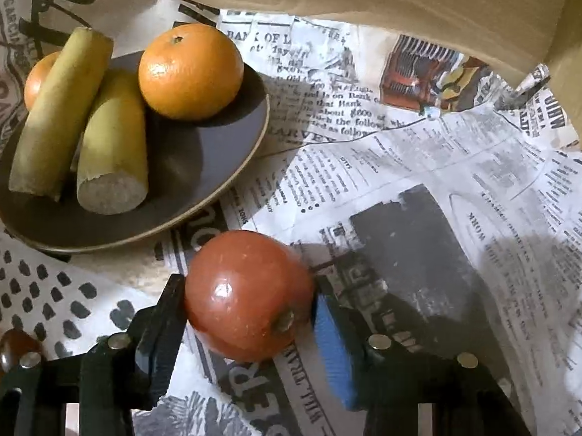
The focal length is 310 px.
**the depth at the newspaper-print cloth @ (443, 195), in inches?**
~6.0 inches.

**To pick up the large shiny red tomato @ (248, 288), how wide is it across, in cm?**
~4.3 centimetres.

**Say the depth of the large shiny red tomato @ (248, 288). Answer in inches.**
~3.6 inches.

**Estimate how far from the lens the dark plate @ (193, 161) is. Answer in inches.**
~6.6 inches.

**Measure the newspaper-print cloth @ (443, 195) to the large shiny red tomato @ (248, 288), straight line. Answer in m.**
~0.133 metres.

